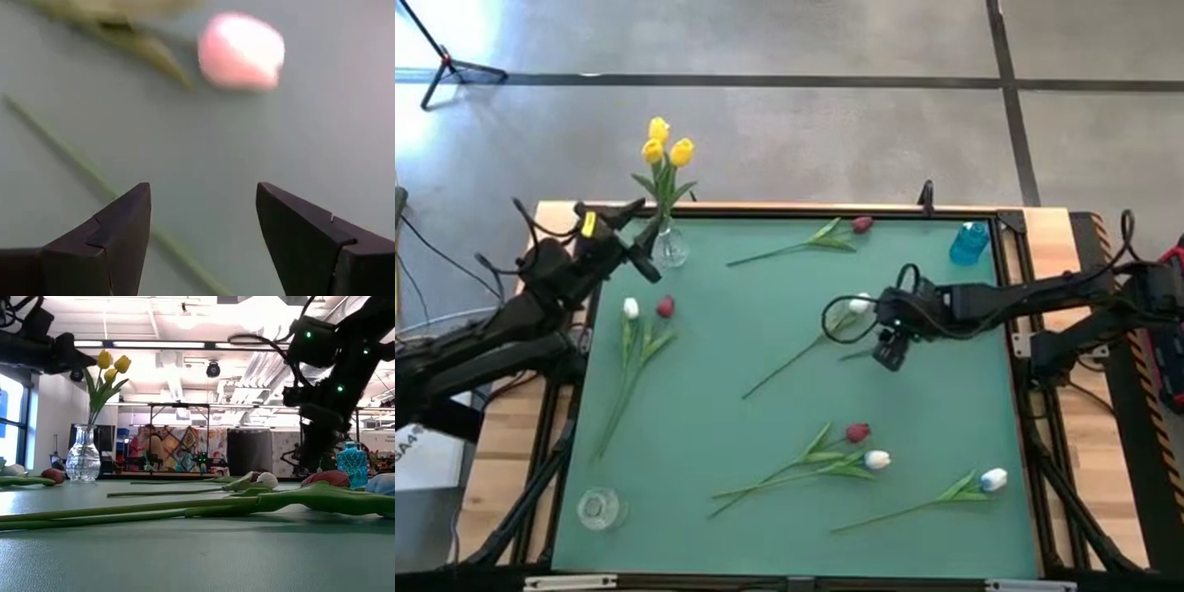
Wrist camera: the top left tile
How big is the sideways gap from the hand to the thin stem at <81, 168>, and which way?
left by 6.5 cm
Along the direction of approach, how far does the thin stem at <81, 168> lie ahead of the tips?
3.3 cm
